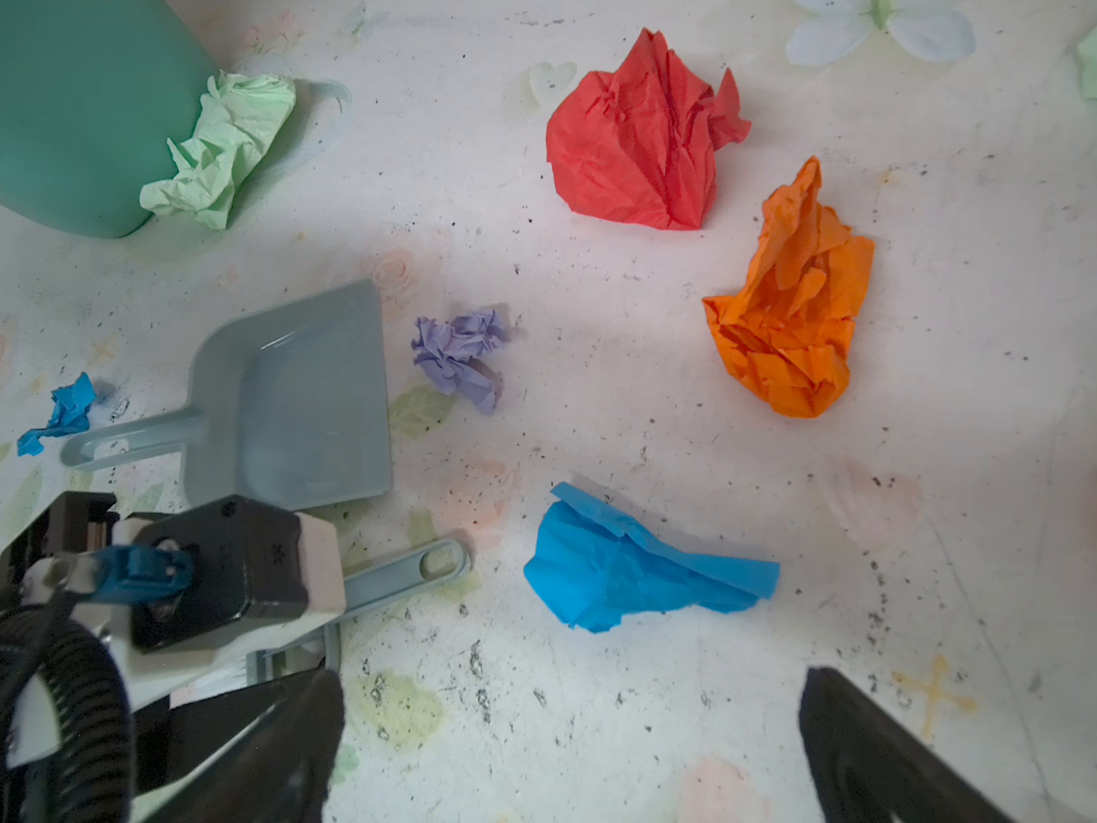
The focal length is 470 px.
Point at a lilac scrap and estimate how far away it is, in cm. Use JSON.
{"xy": [448, 345], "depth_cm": 23.9}
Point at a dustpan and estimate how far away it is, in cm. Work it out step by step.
Location: (280, 435)
Endpoints: (61, 448), (384, 384)
Size in the image = sqrt((384 - 61)^2 + (448 - 384)^2) = 329 px
Physical size: about 19.1 cm
Depth = focal length * physical size / size in the image = 470 * 19.1 / 329 = 27.3 cm
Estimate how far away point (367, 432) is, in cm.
26.5
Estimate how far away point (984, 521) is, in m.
0.178
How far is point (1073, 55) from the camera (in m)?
0.218
